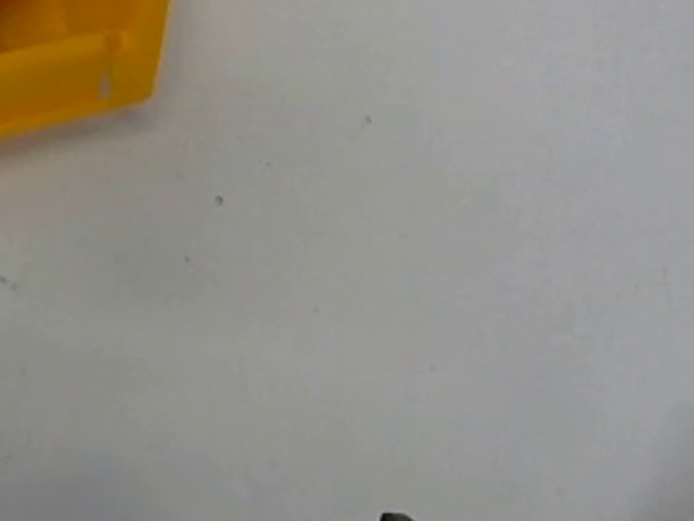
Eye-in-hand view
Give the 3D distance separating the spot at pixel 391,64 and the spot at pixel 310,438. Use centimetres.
~13.7 centimetres.
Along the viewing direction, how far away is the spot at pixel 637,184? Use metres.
~0.446 metres.
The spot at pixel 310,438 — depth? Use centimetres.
~37.2 centimetres.
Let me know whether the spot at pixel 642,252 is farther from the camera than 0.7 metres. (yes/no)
No.
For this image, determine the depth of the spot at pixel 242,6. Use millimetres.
~350 millimetres.
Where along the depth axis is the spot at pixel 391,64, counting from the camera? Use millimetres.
~382 millimetres.
